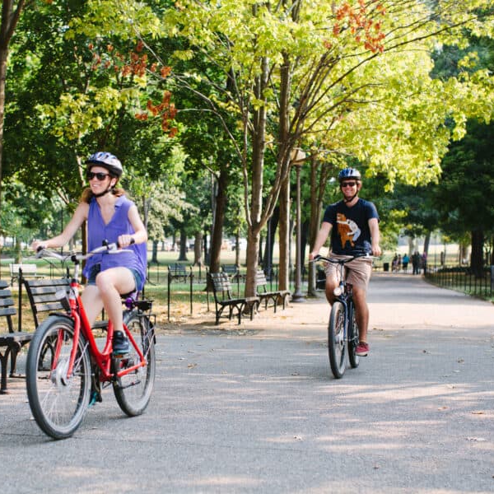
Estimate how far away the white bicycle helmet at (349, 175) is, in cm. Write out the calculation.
Endpoints: (337, 176), (361, 175)
True size ≈ 25.0 cm
Apparent size = √((361 − 337)² + (176 − 175)²) = 24 px
Focal length ≈ 860 px
Distance from the camera = focal length × true size ÷ apparent size = 860 × 25.0 ÷ 24 = 895.8 cm
